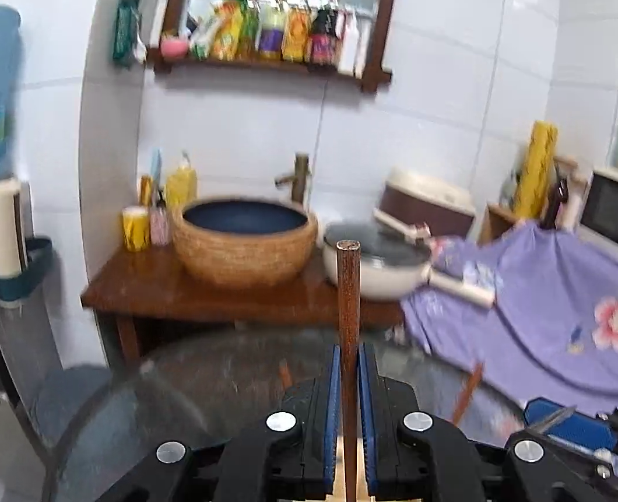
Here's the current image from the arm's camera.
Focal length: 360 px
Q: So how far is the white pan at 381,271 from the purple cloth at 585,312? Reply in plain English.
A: The purple cloth at 585,312 lies at a distance from the white pan at 381,271 of about 56.8 centimetres.
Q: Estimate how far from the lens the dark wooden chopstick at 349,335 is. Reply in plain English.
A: From the viewpoint of this photo, the dark wooden chopstick at 349,335 is 11.5 centimetres away.
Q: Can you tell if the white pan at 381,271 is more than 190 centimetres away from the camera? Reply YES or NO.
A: NO
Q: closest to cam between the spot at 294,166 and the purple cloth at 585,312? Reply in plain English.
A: Comparing the spot at 294,166 with the purple cloth at 585,312, the nearer to the camera is the purple cloth at 585,312.
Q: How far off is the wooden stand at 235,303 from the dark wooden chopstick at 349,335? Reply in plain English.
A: The vector from the dark wooden chopstick at 349,335 to the wooden stand at 235,303 has a length of 70.3 centimetres.
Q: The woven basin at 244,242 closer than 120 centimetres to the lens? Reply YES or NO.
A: YES
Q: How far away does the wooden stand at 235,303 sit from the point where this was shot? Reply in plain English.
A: The wooden stand at 235,303 is at a depth of 78.9 centimetres.
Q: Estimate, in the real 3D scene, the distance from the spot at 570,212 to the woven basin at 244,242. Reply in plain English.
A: The estimated distance from the woven basin at 244,242 to the spot at 570,212 is 99.4 centimetres.
